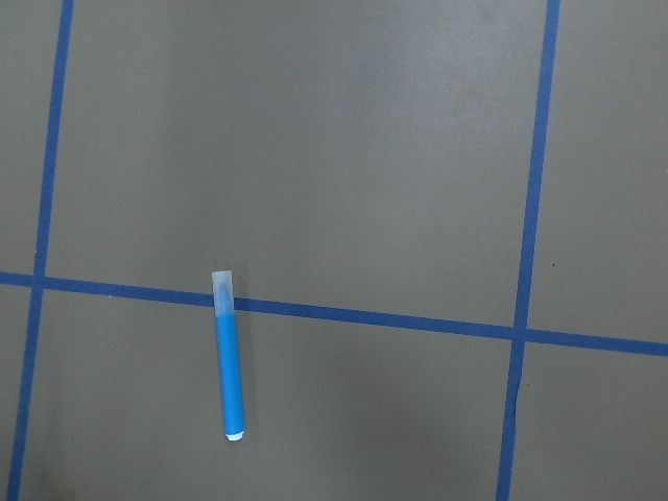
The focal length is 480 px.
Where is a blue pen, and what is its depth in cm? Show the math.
Pixel: (223, 297)
Edges: (221, 272), (235, 439)
Size in pixels = √((235 - 221)² + (439 - 272)²) = 168 px
Actual size ≈ 13.1 cm
Distance from the camera = focal length × actual size / size in pixels = 480 × 13.1 / 168 = 37.4 cm
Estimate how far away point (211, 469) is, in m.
0.39
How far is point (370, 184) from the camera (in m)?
0.39
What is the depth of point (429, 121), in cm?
38.6
